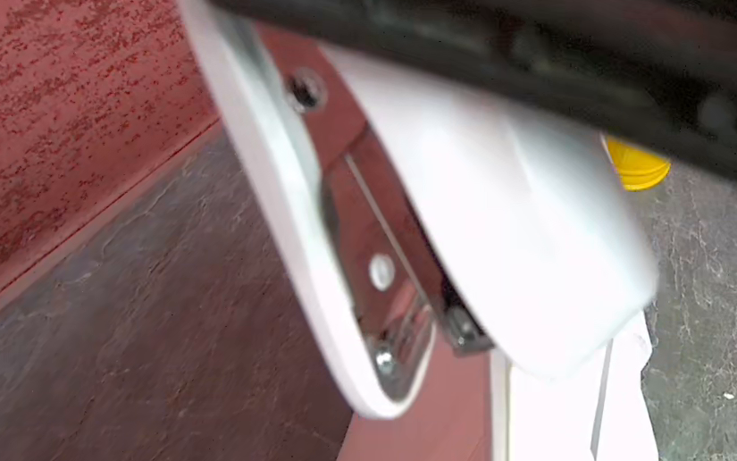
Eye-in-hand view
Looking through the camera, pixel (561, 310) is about 63 mm away.
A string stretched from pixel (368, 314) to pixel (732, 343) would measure 391 mm.
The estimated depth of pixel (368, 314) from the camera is 76 mm.
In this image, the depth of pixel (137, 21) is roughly 467 mm.
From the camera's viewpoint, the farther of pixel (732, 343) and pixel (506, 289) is pixel (732, 343).
